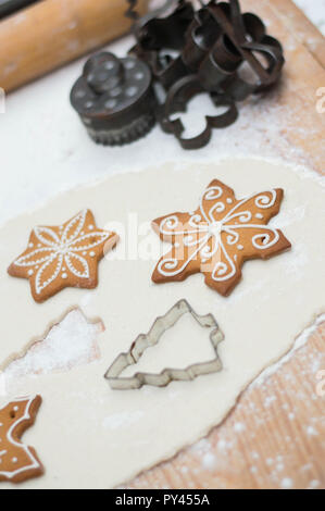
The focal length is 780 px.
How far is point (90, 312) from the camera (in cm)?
45.8
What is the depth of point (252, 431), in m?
0.41
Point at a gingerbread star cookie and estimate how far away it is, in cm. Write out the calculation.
Location: (220, 237)
Edges: (152, 274), (278, 210)
Apparent span = √((278 − 152)² + (274 − 210)²) = 141 px
Real span ≈ 8.3 cm
Depth = focal length × real span / apparent span = 780 × 8.3 / 141 = 45.9 cm
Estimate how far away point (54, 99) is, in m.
0.60
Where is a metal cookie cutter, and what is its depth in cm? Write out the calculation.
Location: (153, 341)
Edges: (109, 382), (217, 325)
Apparent span = √((217 − 109)² + (382 − 325)²) = 122 px
Real span ≈ 6.7 cm
Depth = focal length × real span / apparent span = 780 × 6.7 / 122 = 42.8 cm
